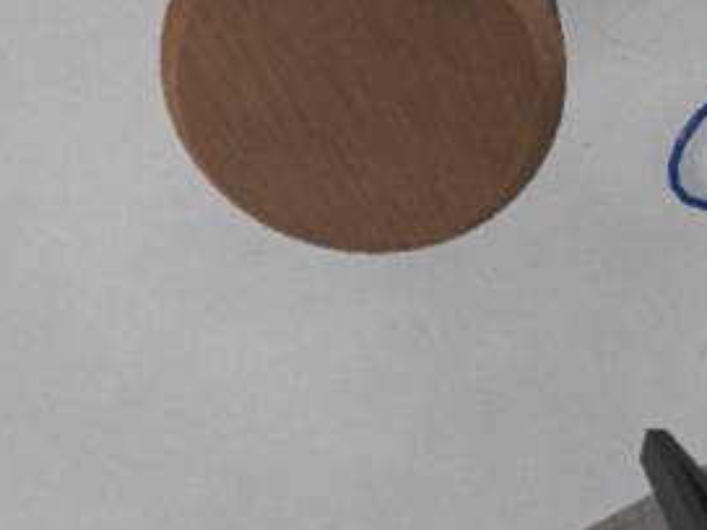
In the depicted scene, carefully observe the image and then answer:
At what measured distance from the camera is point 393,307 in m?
0.323

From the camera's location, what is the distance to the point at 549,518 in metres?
0.402

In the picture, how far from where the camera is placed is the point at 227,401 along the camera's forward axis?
37.3 centimetres

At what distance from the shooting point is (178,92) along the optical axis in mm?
131

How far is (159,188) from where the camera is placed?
29.8 cm

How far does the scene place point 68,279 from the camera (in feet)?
1.097

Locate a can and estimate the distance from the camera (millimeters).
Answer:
(375, 19), 119 millimeters

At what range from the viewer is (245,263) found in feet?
1.041
